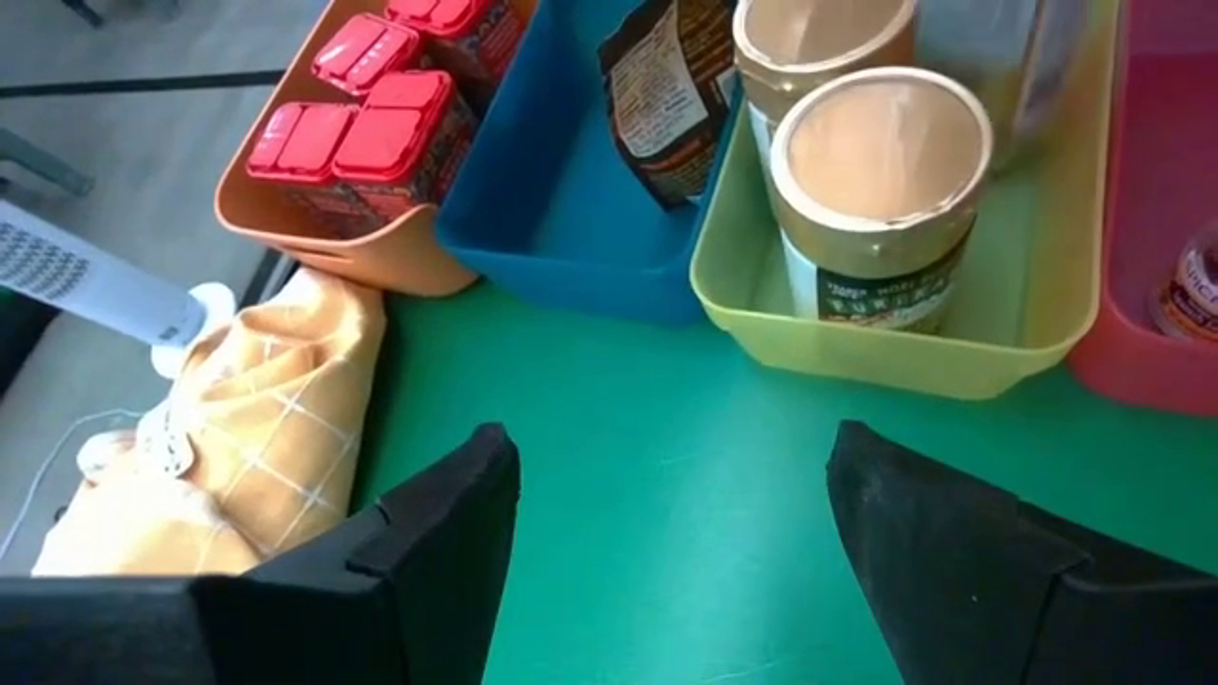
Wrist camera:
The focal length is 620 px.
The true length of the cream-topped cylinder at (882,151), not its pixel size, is 7.8 cm.
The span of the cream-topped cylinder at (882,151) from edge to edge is 5.5 cm.
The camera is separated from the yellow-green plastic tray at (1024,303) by 24.8 cm.
